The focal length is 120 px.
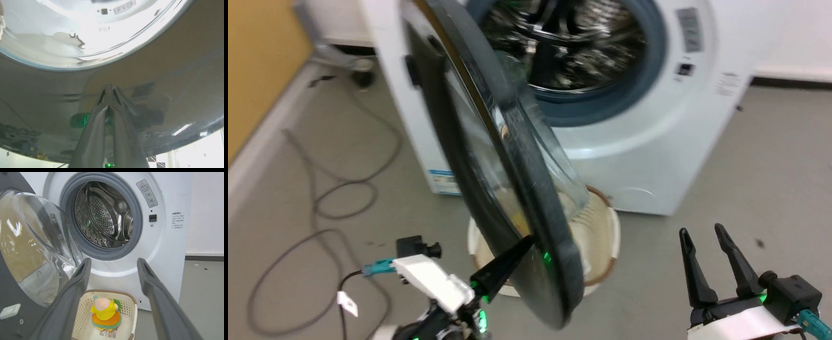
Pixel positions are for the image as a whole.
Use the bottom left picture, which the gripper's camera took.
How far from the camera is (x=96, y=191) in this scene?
29.73 inches

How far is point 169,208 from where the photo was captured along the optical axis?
317 millimetres

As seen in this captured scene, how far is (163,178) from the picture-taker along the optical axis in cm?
28.8

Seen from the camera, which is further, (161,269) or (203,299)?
(203,299)

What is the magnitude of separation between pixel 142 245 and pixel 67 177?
14.21 inches

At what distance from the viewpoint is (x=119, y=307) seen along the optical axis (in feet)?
1.825

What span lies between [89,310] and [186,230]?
0.596 metres

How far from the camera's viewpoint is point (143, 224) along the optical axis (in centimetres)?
38.7

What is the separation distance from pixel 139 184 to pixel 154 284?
340mm

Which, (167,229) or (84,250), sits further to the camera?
(84,250)

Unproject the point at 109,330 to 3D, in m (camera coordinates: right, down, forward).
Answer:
(-0.011, 0.357, 0.549)

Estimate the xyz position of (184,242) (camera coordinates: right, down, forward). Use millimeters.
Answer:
(221, -40, 350)

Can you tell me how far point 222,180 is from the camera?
0.594 metres

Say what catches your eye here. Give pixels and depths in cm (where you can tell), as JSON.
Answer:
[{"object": "soft toy", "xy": [105, 312], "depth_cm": 52.2}, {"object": "steel drum", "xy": [102, 218], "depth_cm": 84.1}, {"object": "glass bowl", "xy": [27, 242]}]

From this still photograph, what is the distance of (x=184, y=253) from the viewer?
14.47 inches

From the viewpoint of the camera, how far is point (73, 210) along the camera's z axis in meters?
0.508

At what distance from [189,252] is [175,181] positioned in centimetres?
73.1

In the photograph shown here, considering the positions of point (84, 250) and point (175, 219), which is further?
point (84, 250)
